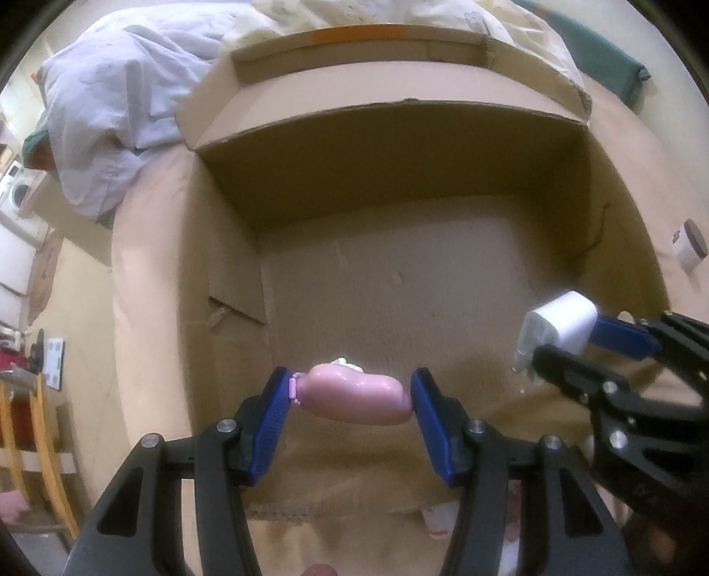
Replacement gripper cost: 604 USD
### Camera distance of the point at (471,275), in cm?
Approx. 19.8 centimeters.

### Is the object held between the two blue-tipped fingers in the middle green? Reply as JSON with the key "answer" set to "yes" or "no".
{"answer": "no"}

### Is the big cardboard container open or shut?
Open

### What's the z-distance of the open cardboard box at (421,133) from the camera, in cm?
Approx. 13.9 centimeters.

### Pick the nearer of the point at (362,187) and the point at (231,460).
The point at (231,460).

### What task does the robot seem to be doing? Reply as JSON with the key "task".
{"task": "moving a pink object and a white object into or out of a cardboard box"}

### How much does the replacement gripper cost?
The replacement gripper costs 604 USD.

